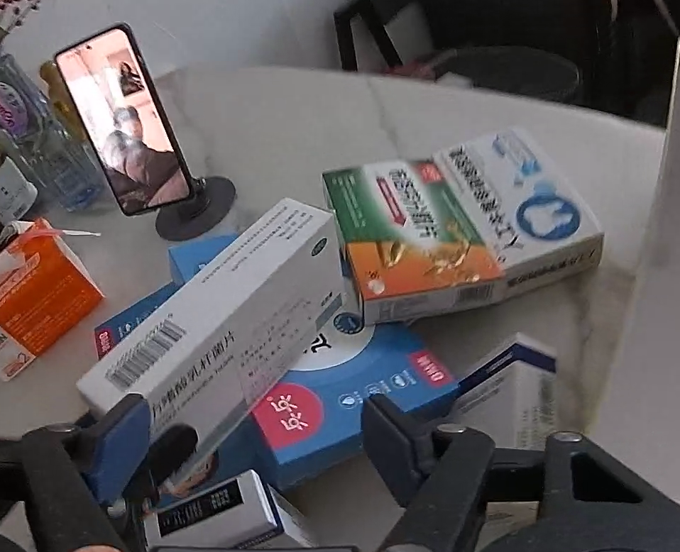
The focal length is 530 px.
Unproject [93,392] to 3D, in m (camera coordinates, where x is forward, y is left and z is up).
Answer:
(0.175, 0.089, -0.043)

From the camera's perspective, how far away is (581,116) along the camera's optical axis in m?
0.42

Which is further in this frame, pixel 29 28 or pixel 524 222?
pixel 29 28

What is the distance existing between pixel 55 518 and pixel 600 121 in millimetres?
476

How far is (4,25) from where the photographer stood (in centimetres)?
46.7

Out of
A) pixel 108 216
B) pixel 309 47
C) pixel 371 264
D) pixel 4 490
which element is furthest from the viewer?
pixel 309 47

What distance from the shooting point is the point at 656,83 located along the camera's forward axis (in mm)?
752

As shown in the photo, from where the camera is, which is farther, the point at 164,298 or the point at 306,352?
the point at 164,298

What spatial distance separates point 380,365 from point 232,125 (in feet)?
1.31

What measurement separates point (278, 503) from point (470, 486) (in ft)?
0.57

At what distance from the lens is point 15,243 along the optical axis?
1.360 feet

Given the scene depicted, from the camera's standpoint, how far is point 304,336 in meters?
0.25

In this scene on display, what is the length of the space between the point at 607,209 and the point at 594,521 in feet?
1.12

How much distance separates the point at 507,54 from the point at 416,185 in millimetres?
859

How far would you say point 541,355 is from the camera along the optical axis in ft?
0.82

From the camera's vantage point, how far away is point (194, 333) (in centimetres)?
19.8

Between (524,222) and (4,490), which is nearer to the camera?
(4,490)

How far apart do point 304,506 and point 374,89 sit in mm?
420

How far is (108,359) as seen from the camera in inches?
7.38

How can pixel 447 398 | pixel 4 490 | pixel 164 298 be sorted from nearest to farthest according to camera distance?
pixel 4 490 → pixel 447 398 → pixel 164 298

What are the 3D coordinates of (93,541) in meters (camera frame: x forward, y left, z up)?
(0.056, 0.030, -0.034)

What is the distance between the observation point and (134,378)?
0.593ft

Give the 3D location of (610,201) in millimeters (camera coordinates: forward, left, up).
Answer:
(359, -204, 55)
